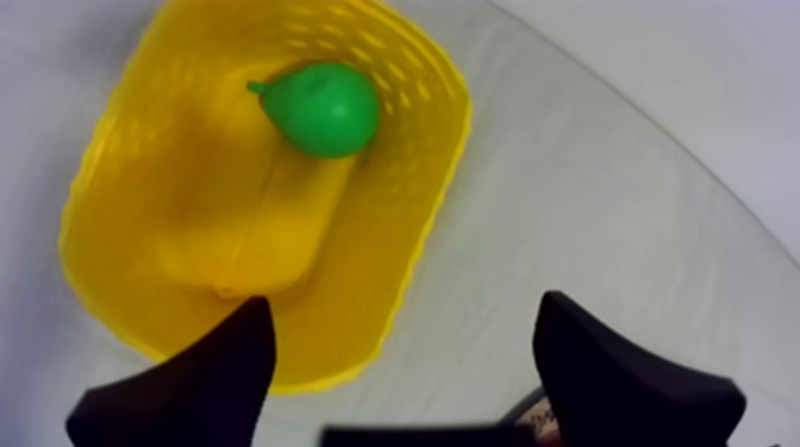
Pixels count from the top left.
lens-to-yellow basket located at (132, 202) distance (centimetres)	25.0
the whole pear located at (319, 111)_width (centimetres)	6.7
